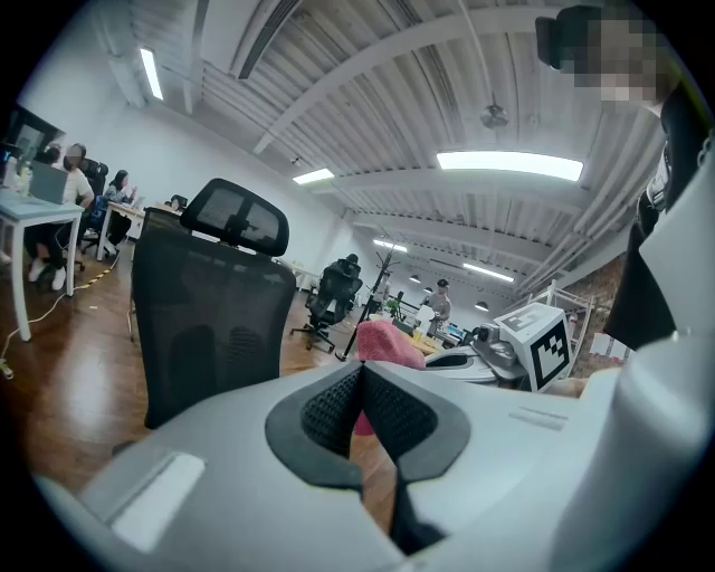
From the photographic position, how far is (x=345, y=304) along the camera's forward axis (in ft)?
7.277

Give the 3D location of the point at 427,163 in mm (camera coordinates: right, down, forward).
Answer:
(970, -1710, 2043)

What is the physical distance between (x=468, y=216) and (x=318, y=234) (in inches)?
146.61

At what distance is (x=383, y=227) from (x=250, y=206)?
422.2 centimetres

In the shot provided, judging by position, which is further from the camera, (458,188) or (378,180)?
(378,180)

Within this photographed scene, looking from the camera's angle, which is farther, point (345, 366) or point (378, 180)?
point (378, 180)

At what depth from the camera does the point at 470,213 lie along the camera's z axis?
8.796ft

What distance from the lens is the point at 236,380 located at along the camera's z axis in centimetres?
40.1

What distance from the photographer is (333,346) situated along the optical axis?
224.7 centimetres

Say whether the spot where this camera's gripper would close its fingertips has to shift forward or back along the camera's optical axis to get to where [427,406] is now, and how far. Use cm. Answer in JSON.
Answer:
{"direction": "back", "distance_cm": 5.1}

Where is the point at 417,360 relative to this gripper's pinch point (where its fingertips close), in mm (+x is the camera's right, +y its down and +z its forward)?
(54, 32, 59)

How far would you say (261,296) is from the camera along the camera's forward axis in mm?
514

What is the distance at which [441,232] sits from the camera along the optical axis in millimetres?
3420

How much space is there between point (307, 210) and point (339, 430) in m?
4.735

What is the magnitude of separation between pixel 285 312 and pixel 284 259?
3.904m

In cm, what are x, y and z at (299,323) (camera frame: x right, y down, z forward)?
(-100.1, 69.3, 268.3)

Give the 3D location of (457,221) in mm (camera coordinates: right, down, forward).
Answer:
(2065, -1280, 3173)

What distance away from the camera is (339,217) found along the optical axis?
4.935 metres

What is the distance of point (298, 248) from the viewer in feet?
14.085

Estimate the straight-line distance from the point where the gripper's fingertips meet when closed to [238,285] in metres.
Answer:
0.508

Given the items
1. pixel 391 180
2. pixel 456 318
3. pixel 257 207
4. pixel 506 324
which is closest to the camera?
pixel 506 324

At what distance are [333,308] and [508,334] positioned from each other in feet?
6.588

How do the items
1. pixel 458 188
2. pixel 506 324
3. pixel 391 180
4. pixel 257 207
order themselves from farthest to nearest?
pixel 391 180
pixel 458 188
pixel 257 207
pixel 506 324

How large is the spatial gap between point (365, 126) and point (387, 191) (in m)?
1.579

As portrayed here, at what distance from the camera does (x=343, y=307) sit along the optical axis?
86.15 inches

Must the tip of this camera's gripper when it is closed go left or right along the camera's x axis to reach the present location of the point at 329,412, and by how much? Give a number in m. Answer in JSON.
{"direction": "left", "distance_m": 0.024}

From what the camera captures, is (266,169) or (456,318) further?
(456,318)
